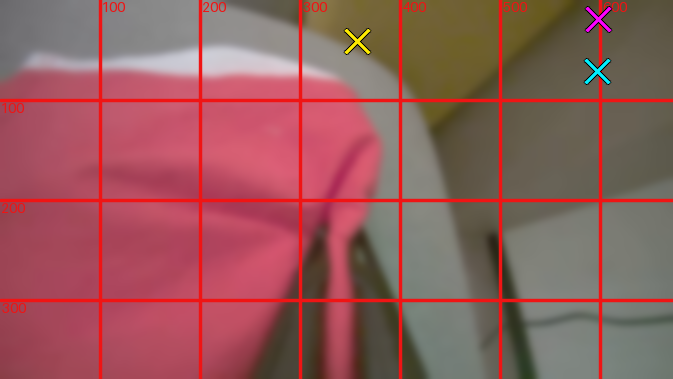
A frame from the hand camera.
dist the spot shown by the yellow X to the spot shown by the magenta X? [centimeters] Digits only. 30.6
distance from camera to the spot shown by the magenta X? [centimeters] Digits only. 30.2
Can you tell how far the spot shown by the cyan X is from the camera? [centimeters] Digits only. 30.6
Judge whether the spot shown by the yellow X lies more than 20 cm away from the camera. Yes
